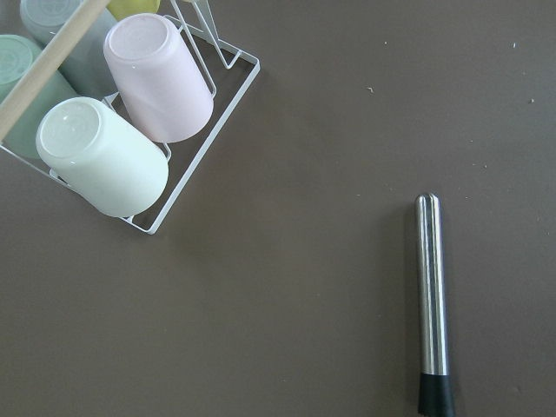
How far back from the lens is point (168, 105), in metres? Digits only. 0.321
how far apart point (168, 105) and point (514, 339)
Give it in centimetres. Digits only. 38.3
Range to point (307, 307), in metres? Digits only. 0.402
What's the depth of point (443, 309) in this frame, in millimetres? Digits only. 379
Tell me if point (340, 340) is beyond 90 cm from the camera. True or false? False
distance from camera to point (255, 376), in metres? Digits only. 0.388
